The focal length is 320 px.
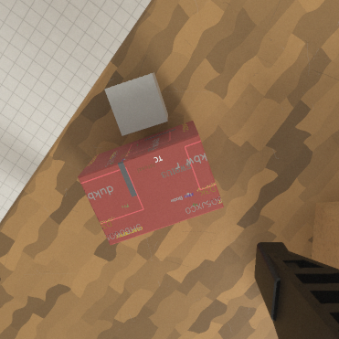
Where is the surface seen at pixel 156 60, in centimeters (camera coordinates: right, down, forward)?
(-0.8, -6.7, 19.9)

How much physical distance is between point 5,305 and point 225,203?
7.28 inches

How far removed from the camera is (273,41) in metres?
0.20

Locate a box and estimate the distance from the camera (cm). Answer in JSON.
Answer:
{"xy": [151, 184], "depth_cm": 17.6}

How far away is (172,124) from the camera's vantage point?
21.1 centimetres

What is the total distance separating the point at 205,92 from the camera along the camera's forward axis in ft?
0.67

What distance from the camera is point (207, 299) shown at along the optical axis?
0.832 feet

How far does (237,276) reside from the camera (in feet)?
0.81

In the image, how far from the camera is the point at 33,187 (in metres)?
0.23

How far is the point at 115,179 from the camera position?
175 mm

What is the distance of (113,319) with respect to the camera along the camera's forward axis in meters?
0.26

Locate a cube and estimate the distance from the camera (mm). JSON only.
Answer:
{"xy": [137, 104], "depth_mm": 180}

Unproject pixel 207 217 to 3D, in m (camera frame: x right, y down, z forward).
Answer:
(0.028, 0.034, 0.232)
